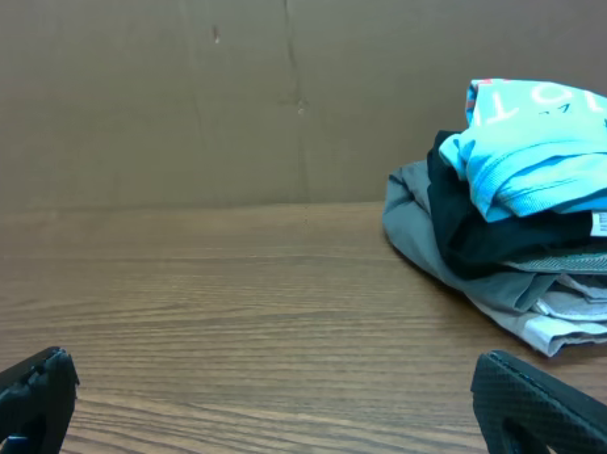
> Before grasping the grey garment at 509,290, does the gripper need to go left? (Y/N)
N.
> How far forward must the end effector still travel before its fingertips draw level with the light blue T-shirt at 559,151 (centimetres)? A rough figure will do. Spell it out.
Twenty-four centimetres.
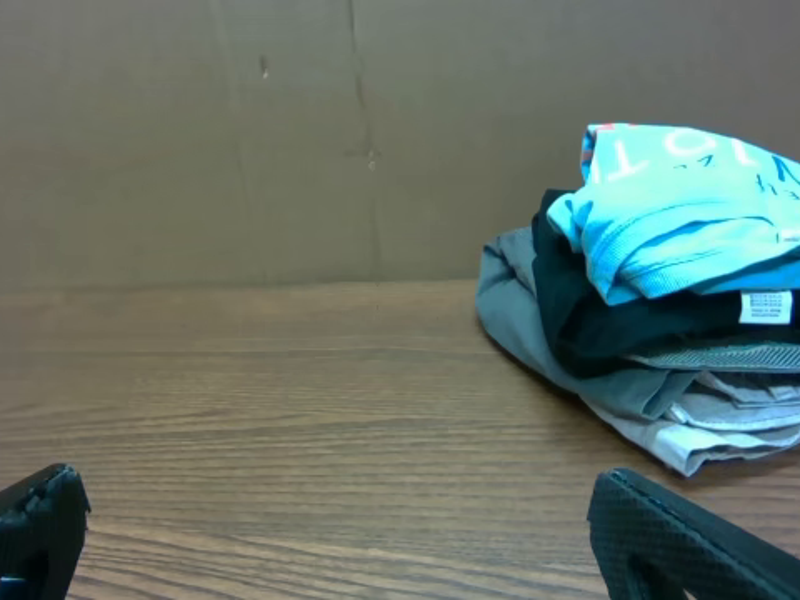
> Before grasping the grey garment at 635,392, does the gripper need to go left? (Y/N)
N.
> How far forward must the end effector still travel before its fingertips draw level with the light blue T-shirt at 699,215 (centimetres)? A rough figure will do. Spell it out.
Twenty-four centimetres.
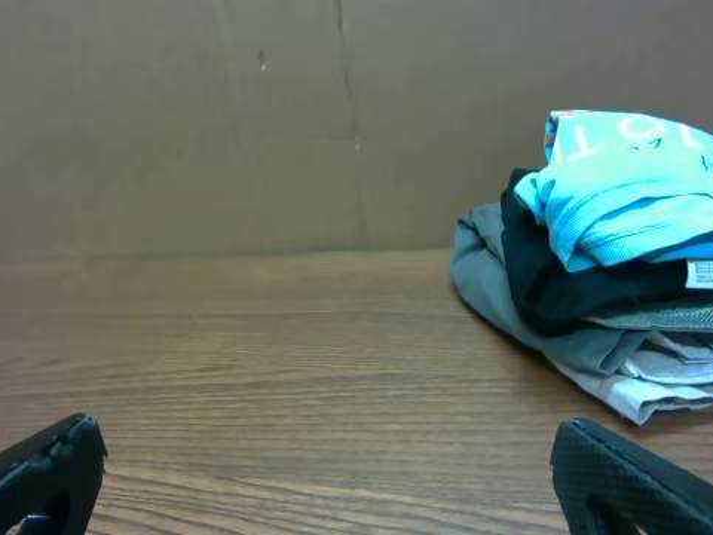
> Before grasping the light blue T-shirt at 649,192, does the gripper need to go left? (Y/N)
N.
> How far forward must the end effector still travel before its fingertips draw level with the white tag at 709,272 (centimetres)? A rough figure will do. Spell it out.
Twenty centimetres.
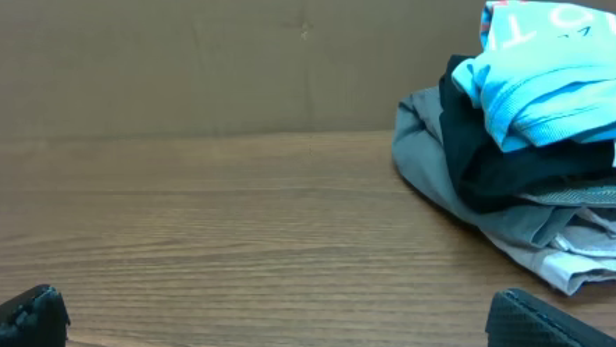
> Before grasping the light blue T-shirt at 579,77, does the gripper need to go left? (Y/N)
N.
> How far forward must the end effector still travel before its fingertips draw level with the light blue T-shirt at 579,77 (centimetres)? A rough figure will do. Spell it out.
Twenty-four centimetres.
